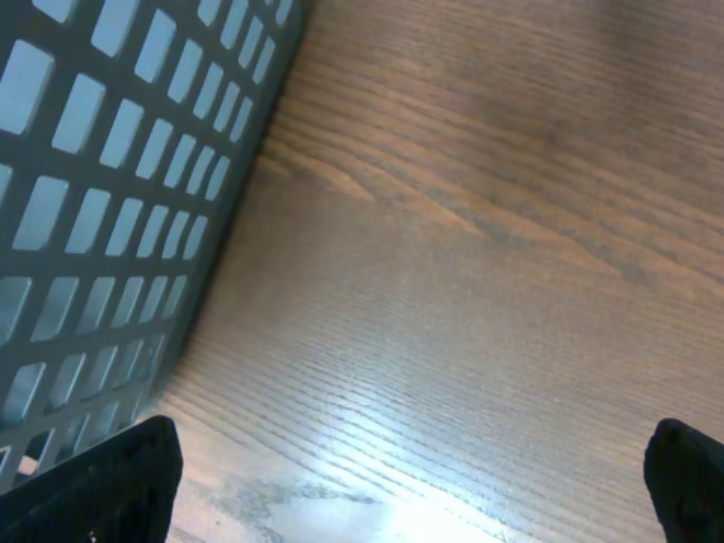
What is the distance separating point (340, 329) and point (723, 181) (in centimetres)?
25.5

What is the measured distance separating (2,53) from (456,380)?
0.262m

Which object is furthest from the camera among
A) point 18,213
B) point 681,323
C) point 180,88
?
point 681,323

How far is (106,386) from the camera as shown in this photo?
28.1 cm

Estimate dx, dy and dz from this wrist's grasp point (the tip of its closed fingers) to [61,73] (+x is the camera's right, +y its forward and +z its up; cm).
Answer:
(-11.1, 8.3, 10.2)

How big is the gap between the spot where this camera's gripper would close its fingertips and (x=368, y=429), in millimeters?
234

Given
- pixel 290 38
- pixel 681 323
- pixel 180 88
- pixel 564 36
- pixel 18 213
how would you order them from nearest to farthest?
pixel 18 213
pixel 180 88
pixel 681 323
pixel 564 36
pixel 290 38

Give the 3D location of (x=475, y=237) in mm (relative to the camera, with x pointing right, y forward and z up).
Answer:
(73, 308, 22)

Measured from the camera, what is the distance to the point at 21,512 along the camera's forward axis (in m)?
0.066

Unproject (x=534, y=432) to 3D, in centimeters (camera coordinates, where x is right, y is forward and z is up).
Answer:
(10.7, 29.3, -10.0)

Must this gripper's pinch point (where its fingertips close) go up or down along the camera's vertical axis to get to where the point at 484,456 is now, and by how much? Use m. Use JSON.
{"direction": "down", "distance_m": 0.082}

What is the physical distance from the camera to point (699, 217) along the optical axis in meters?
0.276

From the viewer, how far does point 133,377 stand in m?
0.304

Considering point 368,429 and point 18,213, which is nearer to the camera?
point 18,213

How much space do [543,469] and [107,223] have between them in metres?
0.274

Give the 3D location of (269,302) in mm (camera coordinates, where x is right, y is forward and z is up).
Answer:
(-61, 338, -21)

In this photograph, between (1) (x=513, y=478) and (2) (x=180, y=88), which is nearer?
(2) (x=180, y=88)

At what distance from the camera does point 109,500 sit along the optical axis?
0.083m

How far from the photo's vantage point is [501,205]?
0.999 feet

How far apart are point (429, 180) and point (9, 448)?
25.4 centimetres

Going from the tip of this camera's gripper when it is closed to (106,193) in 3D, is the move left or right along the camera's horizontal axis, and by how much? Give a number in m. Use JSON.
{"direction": "left", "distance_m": 0.120}

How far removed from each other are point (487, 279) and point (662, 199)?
11.7 centimetres

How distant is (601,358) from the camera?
0.286 meters

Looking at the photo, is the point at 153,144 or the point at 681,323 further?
the point at 681,323

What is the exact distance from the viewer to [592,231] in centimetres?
29.1

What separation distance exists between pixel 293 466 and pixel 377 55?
0.920 feet

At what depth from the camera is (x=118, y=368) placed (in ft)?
0.941
